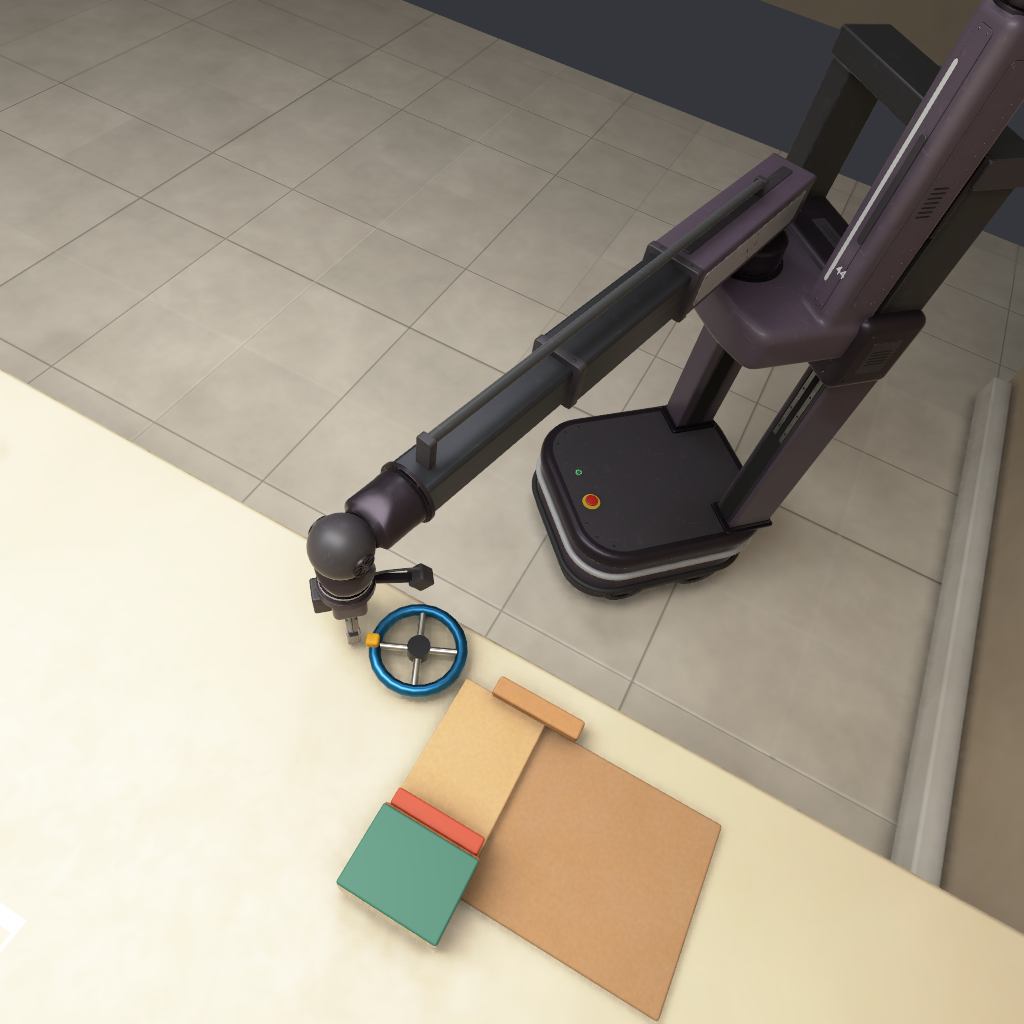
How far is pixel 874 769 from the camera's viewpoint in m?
1.882

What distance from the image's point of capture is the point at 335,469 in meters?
2.179

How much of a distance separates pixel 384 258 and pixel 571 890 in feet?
8.012

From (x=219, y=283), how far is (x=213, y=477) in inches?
33.49

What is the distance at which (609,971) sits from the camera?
2.534 feet

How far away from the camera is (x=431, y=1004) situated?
0.742 meters

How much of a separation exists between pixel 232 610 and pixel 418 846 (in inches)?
15.54

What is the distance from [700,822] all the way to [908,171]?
0.967 m

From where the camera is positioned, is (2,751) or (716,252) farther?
(716,252)

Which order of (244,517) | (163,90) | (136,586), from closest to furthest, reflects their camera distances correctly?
(136,586) → (244,517) → (163,90)

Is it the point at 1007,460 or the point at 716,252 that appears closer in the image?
the point at 716,252

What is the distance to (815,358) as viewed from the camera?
134.3cm

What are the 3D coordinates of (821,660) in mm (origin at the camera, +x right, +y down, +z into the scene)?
(873, 419, 2039)

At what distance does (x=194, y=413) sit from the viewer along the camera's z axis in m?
2.224

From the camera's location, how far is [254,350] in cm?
239.9

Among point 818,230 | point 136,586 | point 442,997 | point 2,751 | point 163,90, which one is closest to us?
point 442,997

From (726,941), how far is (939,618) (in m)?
1.680

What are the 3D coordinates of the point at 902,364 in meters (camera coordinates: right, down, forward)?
(1.515, -0.572, 2.804)

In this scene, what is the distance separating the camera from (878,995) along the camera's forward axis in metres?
0.801

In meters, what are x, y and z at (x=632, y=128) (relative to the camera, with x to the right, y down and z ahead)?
(0.587, -1.868, 3.520)

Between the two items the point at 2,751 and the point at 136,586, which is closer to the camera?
the point at 2,751

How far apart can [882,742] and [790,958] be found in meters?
1.311

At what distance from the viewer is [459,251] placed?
2.826 meters
